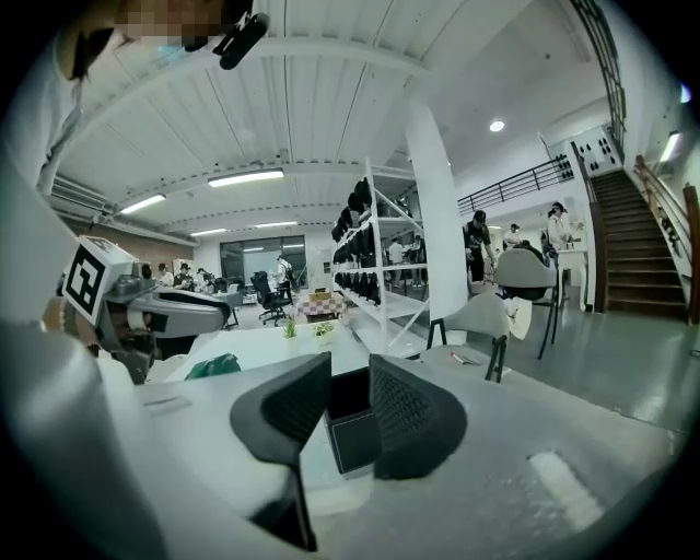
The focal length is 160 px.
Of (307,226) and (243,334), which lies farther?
(307,226)

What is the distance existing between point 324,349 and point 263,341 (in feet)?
0.91

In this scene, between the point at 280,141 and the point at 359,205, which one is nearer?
the point at 359,205

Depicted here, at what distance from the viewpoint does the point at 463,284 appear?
1.16 metres

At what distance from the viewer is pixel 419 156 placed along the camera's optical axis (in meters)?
1.18

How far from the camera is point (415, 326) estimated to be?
1.91 m

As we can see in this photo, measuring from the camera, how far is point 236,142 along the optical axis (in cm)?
152.4

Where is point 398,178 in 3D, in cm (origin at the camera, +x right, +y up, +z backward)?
(43.0, 88.5, -133.8)

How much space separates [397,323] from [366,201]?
167.9 cm

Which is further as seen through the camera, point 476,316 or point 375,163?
point 375,163

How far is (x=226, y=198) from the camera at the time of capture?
9.692 ft

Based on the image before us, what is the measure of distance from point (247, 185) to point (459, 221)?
3.50 meters

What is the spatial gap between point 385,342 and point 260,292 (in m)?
3.10

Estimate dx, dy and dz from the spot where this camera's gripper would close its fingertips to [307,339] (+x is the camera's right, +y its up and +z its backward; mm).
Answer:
(-158, -188, -493)

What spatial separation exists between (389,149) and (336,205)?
8.844ft

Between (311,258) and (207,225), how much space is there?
3251 mm

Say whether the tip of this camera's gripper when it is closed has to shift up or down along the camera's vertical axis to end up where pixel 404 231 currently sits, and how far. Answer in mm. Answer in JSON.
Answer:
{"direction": "up", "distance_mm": 563}

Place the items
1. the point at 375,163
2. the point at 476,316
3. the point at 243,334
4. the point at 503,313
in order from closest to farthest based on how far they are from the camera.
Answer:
the point at 243,334 → the point at 503,313 → the point at 476,316 → the point at 375,163

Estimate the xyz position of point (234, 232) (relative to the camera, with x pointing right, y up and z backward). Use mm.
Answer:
(-3570, 1361, -4387)

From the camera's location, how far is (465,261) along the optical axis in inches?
45.79

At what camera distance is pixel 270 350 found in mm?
527

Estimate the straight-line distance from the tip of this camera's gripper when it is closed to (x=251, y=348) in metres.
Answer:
0.61

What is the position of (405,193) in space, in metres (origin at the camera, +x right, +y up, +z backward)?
(0.591, 0.913, -1.647)

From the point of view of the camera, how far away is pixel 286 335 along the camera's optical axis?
1.822 feet

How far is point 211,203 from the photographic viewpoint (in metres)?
3.00

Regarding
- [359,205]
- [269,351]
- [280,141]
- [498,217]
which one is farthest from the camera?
[498,217]

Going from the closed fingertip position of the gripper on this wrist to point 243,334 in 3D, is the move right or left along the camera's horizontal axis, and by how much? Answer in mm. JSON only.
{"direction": "left", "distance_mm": 497}
